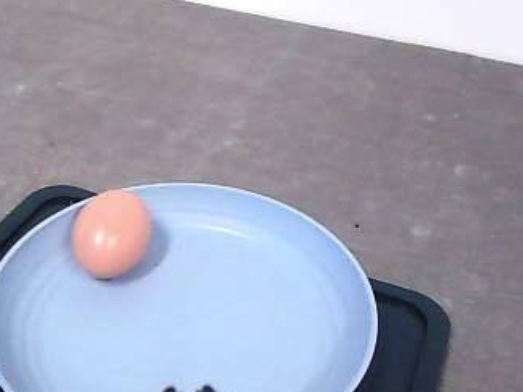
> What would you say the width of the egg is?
approximately 0.051 metres
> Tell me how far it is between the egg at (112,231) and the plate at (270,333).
approximately 0.101 metres
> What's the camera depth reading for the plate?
approximately 0.383 metres
